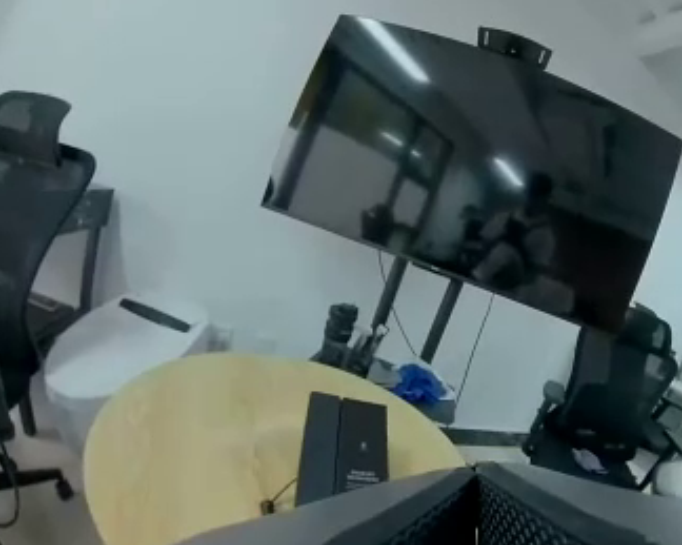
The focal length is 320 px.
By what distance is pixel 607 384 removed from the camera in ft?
3.163

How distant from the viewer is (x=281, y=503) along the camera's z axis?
34.9 centimetres

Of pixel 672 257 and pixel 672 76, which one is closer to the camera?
pixel 672 76

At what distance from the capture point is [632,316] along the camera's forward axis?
956mm

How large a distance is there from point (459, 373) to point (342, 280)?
0.768m

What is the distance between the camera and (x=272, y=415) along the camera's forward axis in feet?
1.705

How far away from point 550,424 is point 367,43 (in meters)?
1.621

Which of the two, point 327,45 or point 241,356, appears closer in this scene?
point 241,356

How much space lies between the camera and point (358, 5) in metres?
1.114

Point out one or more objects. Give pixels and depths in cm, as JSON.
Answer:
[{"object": "telephone", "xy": [342, 442], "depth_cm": 39.3}]

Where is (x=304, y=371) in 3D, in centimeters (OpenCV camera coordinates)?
(-8.5, 21.0, 69.2)

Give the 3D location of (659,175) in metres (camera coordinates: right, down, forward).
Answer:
(0.878, -0.313, 0.587)

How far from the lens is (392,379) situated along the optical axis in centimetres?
87.6

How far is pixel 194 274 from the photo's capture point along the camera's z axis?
4.328 ft

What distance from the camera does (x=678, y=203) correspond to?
52.49 inches

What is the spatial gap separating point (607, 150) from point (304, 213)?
0.921 metres

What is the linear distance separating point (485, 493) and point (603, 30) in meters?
2.173

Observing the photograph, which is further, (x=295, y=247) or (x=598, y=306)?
(x=295, y=247)
